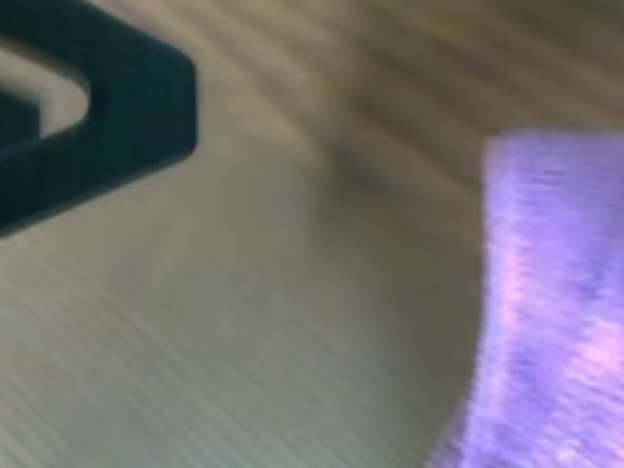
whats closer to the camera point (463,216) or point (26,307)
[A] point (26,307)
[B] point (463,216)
B
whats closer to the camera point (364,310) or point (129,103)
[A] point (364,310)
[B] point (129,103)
B
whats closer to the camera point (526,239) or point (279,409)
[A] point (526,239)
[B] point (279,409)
A
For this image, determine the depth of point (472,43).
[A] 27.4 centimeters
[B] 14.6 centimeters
A
